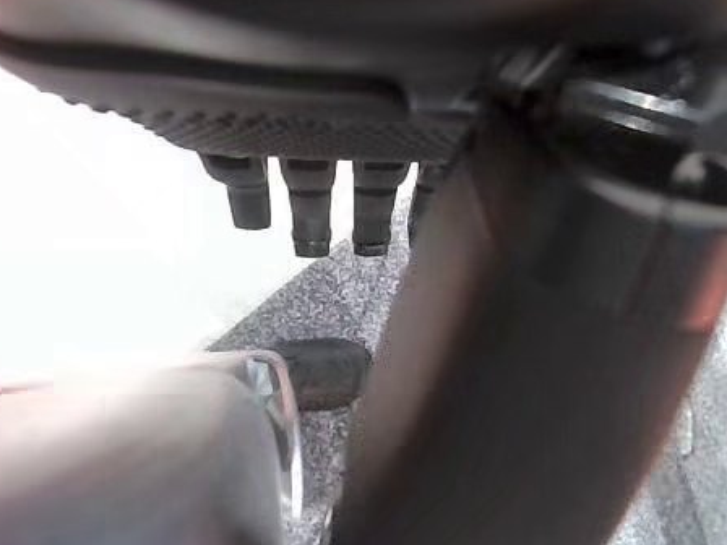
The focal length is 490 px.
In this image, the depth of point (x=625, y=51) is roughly 2.6 in.
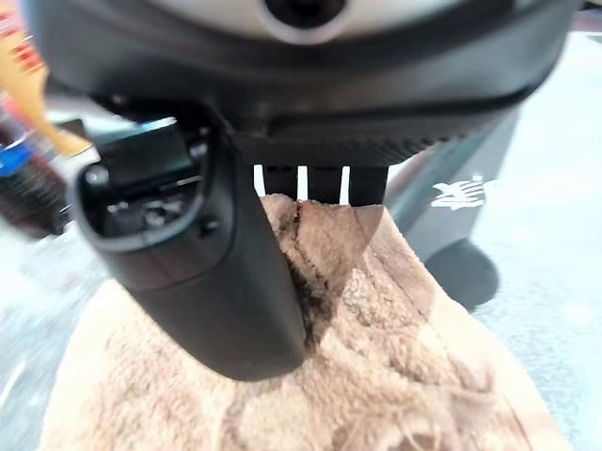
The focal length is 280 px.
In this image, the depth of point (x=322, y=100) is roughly 2.1 in.
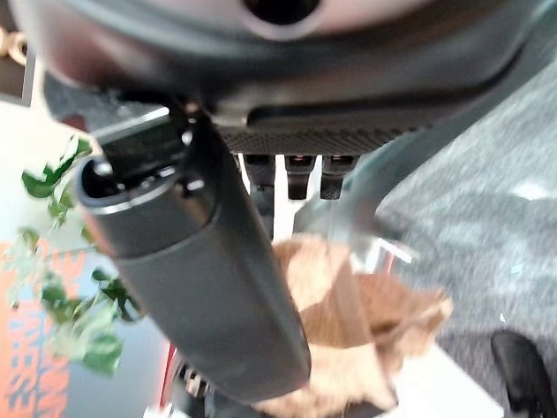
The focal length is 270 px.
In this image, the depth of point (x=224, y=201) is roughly 2.5 in.
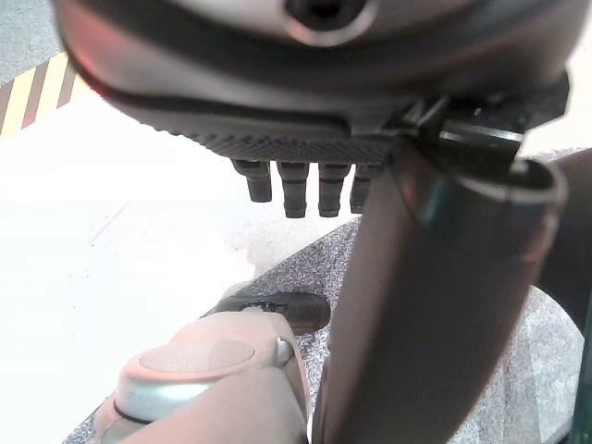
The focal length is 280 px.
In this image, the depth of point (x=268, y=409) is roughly 5.6 in.
